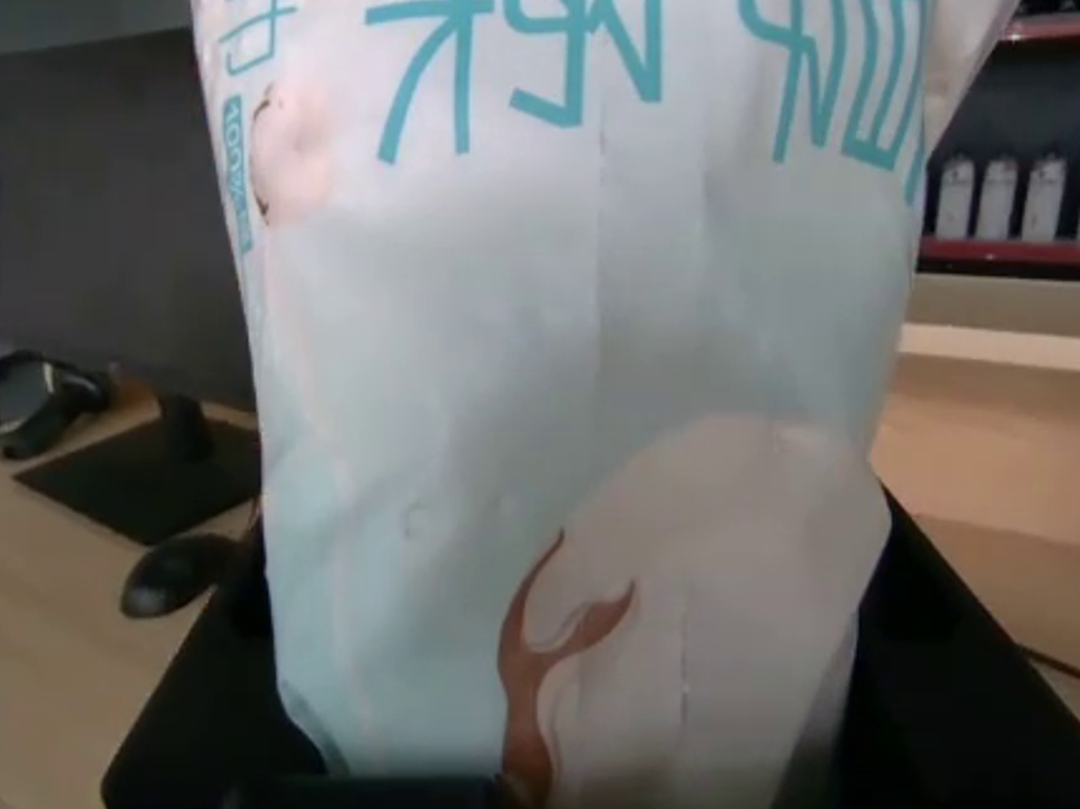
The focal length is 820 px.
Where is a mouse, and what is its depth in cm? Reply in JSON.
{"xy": [189, 561], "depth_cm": 51.1}
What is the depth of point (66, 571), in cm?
53.0
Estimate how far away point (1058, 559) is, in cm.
50.8
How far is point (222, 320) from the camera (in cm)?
53.5
